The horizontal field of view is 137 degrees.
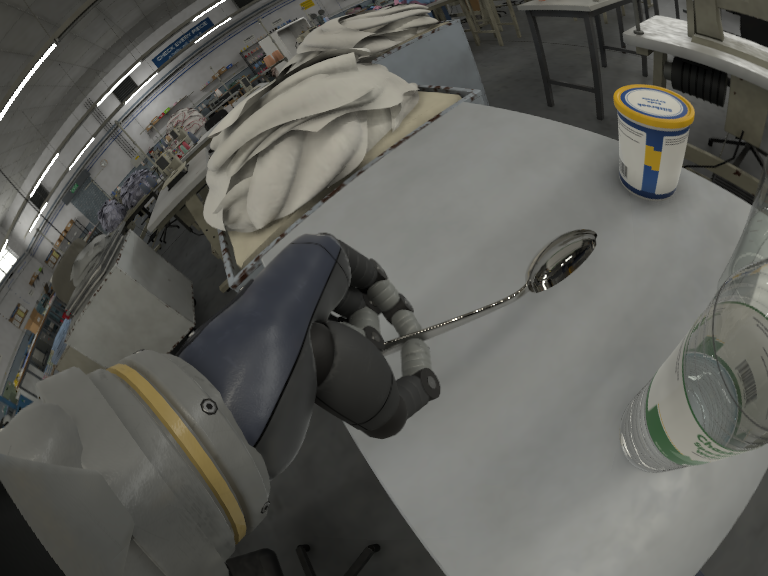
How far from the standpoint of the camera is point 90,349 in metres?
1.46

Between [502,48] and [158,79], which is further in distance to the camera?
[158,79]

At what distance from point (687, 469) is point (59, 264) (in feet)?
13.13

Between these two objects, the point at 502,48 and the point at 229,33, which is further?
the point at 229,33

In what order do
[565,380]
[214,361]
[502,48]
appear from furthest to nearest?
1. [502,48]
2. [565,380]
3. [214,361]

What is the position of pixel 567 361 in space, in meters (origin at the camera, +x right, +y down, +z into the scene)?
(0.180, 0.072, 0.274)

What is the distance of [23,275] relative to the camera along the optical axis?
6738 millimetres

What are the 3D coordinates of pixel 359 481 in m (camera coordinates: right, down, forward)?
(-0.088, 0.696, 1.006)

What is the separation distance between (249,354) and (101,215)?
4317 millimetres

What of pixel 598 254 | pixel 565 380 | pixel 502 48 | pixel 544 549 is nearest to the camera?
pixel 544 549

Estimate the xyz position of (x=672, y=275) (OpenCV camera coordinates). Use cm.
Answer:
(32.3, -1.4, 25.6)

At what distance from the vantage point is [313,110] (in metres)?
0.60

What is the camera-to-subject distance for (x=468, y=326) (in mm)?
346

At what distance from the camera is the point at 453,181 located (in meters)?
0.50

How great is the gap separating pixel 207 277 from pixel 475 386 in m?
2.66

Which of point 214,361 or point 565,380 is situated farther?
point 565,380

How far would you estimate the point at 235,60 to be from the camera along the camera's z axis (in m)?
9.03

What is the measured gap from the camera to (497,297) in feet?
1.15

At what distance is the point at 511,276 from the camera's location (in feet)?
1.17

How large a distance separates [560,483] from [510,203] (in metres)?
0.36

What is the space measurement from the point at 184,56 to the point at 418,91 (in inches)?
505.10

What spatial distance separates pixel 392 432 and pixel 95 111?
14.17 metres

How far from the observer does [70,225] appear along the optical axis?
8126 millimetres
